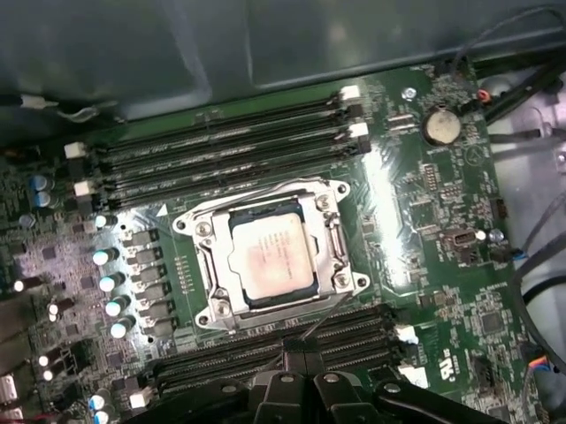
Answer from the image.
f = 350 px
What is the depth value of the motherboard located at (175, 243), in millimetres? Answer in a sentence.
The range from the camera to the motherboard located at (175, 243) is 199 millimetres.
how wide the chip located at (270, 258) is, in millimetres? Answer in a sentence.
Edge to edge, the chip located at (270, 258) spans 44 millimetres.
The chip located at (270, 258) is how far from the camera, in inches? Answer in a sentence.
The range from the camera to the chip located at (270, 258) is 7.7 inches.
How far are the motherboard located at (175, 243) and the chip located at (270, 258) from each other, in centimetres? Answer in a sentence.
A straight line from the motherboard located at (175, 243) to the chip located at (270, 258) would be 5.4 centimetres long.
